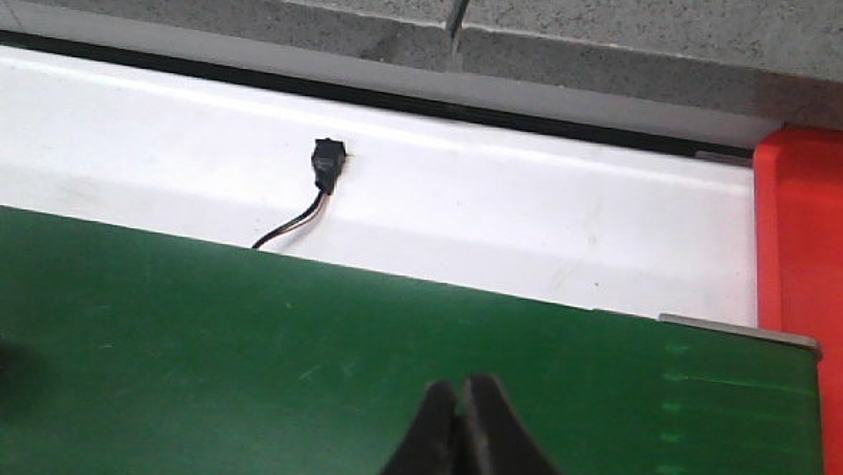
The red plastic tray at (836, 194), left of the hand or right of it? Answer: right
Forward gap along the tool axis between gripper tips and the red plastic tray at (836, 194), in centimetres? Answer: ~36.5 centimetres
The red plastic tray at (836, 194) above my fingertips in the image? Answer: yes
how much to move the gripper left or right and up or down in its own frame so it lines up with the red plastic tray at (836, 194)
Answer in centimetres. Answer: right 25.2 centimetres, then down 6.7 centimetres
